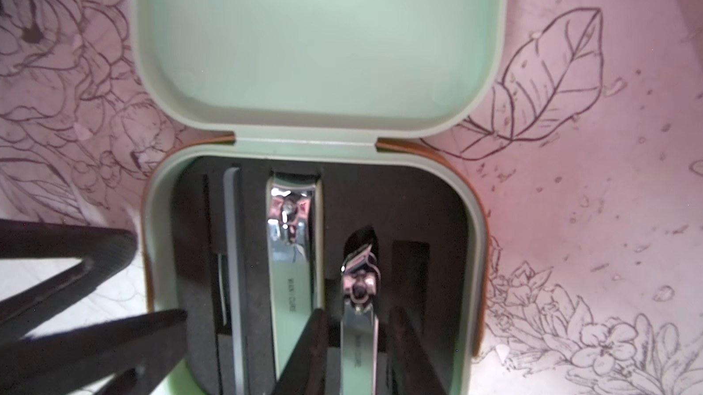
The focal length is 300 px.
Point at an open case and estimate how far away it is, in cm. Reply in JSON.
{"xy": [475, 264], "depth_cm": 9.3}
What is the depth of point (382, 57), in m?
0.094
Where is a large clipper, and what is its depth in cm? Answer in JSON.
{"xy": [293, 264], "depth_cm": 9.9}
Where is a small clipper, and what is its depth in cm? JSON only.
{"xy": [358, 352], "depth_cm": 10.5}
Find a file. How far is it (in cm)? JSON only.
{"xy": [234, 264], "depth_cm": 10.1}
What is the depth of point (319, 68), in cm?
9.5
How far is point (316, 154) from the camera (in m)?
0.091
